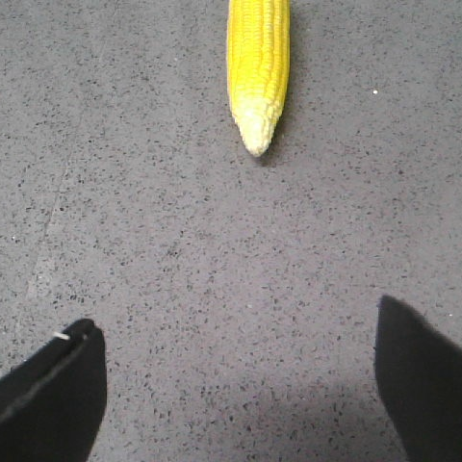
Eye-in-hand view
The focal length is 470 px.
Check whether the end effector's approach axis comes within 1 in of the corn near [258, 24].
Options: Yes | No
No

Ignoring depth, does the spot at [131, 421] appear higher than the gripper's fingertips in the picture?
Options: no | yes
no

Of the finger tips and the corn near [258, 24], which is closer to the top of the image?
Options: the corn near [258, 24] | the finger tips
the corn near [258, 24]

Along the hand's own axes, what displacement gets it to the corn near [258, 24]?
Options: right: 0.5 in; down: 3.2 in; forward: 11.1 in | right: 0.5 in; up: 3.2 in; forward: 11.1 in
right: 0.5 in; up: 3.2 in; forward: 11.1 in

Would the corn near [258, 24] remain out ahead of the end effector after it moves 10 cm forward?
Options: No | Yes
Yes

